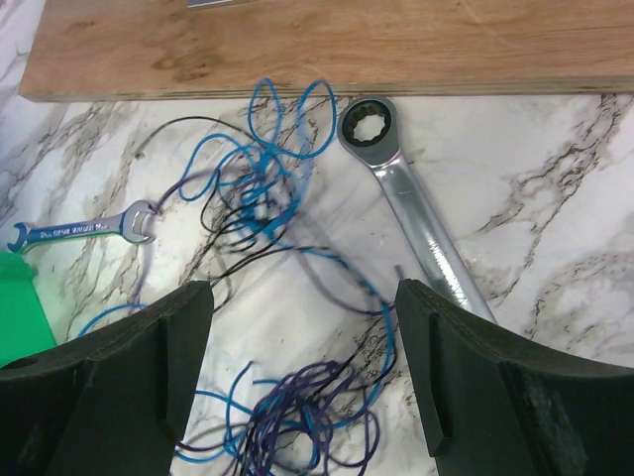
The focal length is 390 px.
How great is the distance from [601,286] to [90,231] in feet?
0.986

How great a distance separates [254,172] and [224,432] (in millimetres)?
146

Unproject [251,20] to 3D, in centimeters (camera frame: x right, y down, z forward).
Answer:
(-4.2, -13.6, 23.8)

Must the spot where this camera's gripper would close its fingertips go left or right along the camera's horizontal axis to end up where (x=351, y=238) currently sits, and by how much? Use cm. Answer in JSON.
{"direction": "right", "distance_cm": 2.2}

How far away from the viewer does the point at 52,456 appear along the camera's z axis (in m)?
0.065

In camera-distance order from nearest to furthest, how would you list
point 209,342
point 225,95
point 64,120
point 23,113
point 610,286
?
point 610,286
point 209,342
point 225,95
point 64,120
point 23,113

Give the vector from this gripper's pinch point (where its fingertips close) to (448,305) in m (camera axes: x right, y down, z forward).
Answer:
(0.043, -0.001, -0.037)

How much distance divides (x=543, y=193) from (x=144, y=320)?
0.165m

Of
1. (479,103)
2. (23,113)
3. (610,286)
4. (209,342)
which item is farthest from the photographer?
(23,113)

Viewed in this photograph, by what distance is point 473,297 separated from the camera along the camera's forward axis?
16.8cm

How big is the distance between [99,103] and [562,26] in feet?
1.010

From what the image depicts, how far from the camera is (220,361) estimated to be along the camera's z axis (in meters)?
0.217

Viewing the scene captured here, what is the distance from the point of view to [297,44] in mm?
222

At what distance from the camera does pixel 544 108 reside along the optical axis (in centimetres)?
17.6

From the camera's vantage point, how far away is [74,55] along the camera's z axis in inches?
11.96

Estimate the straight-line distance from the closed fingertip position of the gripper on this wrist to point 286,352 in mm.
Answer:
67

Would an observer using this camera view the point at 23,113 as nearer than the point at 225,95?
No

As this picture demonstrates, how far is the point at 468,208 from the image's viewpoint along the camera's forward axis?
181 millimetres

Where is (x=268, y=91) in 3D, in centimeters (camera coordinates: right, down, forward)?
(-3.0, -8.8, 23.1)

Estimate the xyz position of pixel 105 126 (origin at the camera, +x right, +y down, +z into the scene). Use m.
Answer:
(-0.163, -0.086, 0.292)

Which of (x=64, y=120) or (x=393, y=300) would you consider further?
(x=64, y=120)

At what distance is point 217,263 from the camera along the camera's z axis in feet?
0.753

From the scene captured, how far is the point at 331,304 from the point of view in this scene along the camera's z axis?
0.650 ft

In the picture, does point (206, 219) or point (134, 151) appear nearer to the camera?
point (206, 219)

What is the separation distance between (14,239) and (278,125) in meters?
0.239

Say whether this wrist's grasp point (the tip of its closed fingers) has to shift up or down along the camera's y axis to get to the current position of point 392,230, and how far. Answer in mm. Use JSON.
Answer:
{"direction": "up", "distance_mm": 24}

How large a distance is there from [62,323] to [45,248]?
0.064m
